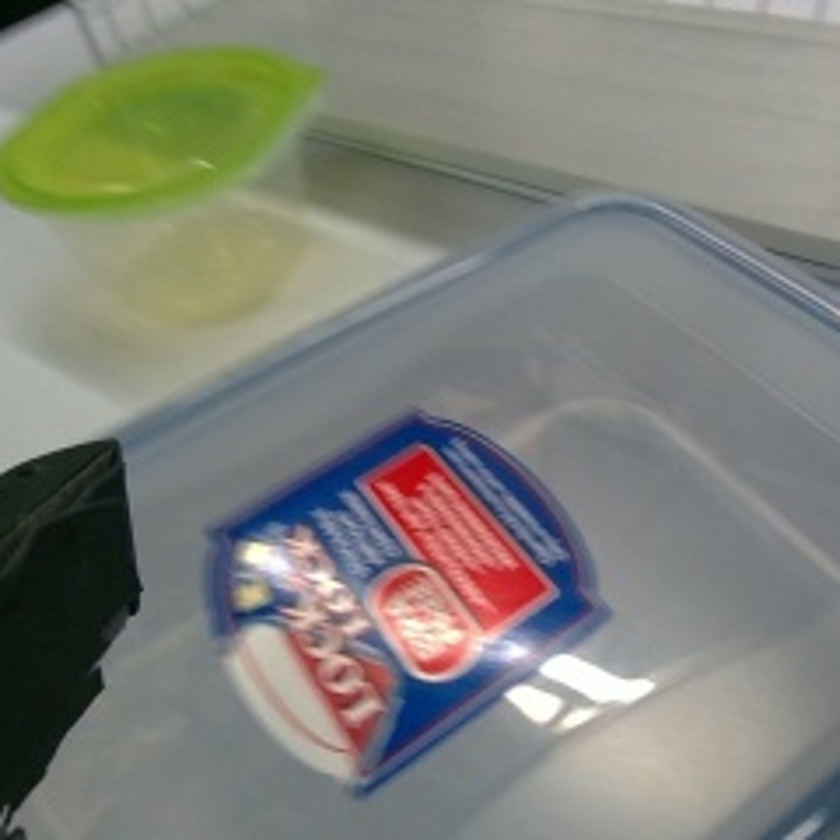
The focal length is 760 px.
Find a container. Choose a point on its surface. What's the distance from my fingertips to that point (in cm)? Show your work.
Where the fingertips would meet: pixel (496, 463), depth: about 11.2 cm
Container: pixel (141, 215), depth: about 22.1 cm
Ahead = object depth - fingertip depth = 22.1 - 11.2 = 10.9 cm
Right of the fingertips: about -9.4 cm
Down from the fingertips: about -6.6 cm
Distance = sqrt(ahead^2 + right^2 + down^2) = sqrt(10.9^2 + (-9.4)^2 + (-6.6)^2) = 15.8 cm
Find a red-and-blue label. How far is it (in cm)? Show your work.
Position in the image: (404, 586)
Edges: (242, 695), (540, 486)
Size in pixels = sqrt((540 - 242)^2 + (695 - 486)^2) = 364 px
Real size: about 5.3 cm
Depth = focal length * real size / size in pixels = 760 * 5.3 / 364 = 11.1 cm
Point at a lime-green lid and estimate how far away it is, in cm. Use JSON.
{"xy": [173, 124], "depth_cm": 26.3}
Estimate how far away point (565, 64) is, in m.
0.334
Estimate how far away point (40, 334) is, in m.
0.285
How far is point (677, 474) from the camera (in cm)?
20.5
